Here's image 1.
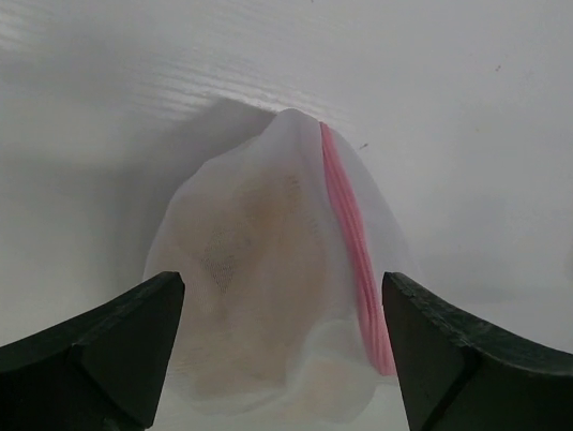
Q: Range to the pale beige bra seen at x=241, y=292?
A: 9.6 in
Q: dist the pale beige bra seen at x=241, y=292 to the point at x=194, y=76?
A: 4.8 in
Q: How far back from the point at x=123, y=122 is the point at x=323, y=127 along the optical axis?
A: 1.7 in
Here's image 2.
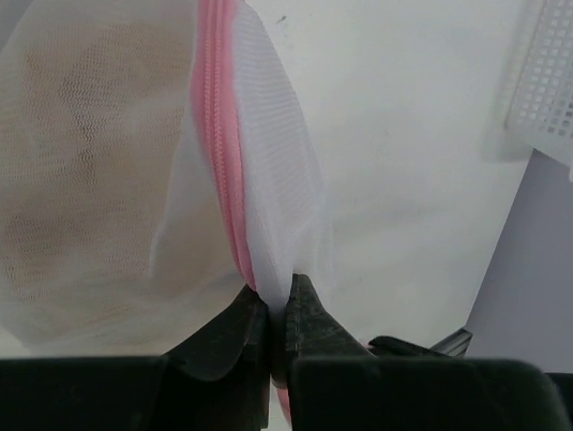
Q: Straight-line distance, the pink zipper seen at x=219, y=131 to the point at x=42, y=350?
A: 7.6 in
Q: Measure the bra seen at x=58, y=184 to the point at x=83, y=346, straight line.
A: 3.8 in
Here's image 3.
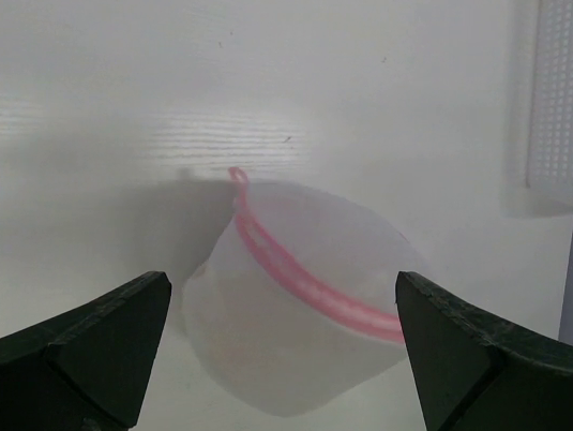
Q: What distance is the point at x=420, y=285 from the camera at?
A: 4.9 in
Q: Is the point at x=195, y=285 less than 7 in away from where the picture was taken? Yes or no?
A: No
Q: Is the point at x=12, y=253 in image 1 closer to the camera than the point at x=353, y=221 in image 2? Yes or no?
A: Yes
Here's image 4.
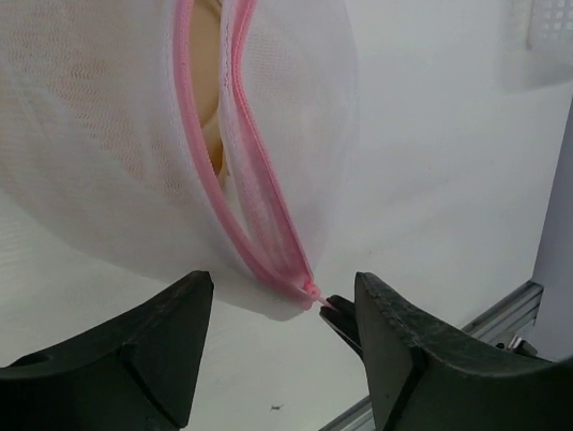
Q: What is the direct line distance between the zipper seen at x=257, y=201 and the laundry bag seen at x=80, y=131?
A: 4.2 in
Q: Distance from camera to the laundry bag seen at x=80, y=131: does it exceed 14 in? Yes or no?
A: No
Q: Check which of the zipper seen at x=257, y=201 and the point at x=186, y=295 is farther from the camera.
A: The zipper seen at x=257, y=201
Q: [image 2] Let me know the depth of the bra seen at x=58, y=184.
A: 8.4 in
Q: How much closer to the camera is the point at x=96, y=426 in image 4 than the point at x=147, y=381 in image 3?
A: 2.5 in
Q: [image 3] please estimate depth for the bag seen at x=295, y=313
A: 16.8 in
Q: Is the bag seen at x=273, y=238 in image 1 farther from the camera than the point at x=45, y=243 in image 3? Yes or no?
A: No
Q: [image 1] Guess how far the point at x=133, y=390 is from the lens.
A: 4.2 in
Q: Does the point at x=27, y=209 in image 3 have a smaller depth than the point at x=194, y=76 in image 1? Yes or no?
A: No
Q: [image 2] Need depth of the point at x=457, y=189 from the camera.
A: 20.8 in
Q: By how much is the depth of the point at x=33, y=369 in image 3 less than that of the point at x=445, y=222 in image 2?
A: 18.3 in
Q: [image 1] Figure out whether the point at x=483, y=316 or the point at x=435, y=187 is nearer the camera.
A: The point at x=435, y=187
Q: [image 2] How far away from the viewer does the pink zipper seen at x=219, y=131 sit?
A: 4.3 in
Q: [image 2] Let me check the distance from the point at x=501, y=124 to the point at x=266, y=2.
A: 16.4 in
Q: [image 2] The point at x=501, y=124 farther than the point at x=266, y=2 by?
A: 11.6 in
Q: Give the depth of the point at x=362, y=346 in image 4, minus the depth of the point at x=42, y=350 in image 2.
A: -4.1 in
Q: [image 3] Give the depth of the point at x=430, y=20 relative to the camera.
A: 18.7 in
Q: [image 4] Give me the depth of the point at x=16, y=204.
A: 8.6 in
